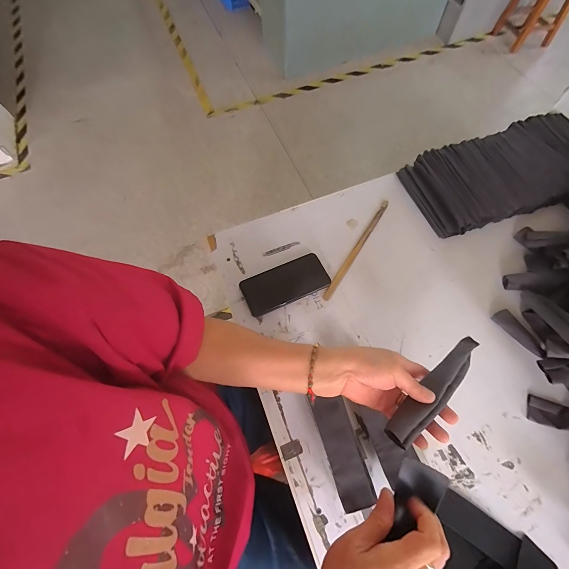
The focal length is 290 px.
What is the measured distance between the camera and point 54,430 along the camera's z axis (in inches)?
7.66

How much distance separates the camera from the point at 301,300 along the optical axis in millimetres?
553

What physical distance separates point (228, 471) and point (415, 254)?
504mm

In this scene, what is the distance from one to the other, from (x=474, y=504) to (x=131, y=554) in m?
0.467

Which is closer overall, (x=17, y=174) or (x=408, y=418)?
(x=408, y=418)

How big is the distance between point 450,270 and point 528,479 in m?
0.351

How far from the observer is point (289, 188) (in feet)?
5.536

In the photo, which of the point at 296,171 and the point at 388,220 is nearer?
the point at 388,220

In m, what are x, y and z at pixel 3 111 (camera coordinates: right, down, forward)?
(-1.558, -0.960, 1.606)

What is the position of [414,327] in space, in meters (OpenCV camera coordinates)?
(0.240, 0.079, 0.534)

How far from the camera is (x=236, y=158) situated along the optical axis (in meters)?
1.817

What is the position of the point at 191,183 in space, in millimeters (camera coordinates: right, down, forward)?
(-576, -624, 1792)

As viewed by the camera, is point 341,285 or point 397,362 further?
point 341,285

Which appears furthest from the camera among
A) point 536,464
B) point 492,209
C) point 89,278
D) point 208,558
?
point 492,209

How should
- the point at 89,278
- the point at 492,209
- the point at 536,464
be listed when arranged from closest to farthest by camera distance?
1. the point at 89,278
2. the point at 536,464
3. the point at 492,209

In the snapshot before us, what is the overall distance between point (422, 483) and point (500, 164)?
23.81 inches

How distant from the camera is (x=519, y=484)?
432 millimetres

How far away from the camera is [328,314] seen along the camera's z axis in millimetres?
544

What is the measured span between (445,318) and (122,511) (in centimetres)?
53.9

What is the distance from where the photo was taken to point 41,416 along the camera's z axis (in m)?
0.190

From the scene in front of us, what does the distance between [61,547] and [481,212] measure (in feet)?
2.359

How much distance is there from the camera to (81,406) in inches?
8.19

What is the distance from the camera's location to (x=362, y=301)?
55.6 cm
